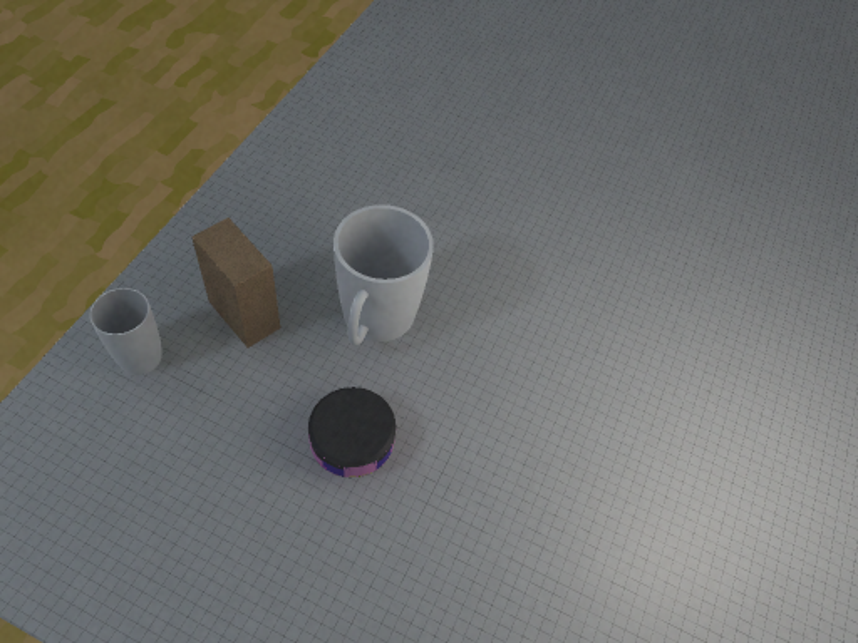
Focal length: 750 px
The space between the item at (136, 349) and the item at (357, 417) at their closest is 17 cm.
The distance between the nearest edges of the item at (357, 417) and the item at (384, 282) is 4 cm.
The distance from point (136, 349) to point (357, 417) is 22 cm.
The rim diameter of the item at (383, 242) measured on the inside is 9 cm.
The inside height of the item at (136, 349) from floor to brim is 8 cm.
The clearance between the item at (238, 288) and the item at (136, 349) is 7 cm.
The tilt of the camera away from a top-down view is 34 deg.
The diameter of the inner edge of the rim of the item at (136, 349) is 5 cm.
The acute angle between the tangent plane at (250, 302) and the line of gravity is 0 deg.
